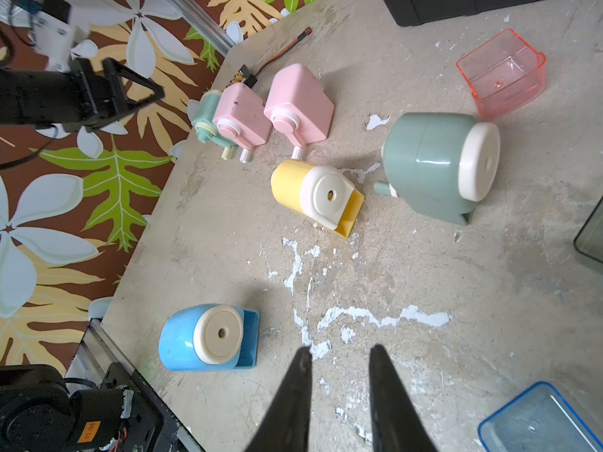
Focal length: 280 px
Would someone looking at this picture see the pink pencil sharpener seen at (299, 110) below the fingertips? no
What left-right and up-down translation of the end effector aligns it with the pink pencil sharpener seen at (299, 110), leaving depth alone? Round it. left 2 inches and up 1 inch
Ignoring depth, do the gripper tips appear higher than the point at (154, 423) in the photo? yes
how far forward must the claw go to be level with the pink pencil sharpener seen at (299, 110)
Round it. 11 inches
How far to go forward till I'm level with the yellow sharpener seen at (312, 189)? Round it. 6 inches
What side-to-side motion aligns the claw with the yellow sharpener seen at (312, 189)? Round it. left 1 inch
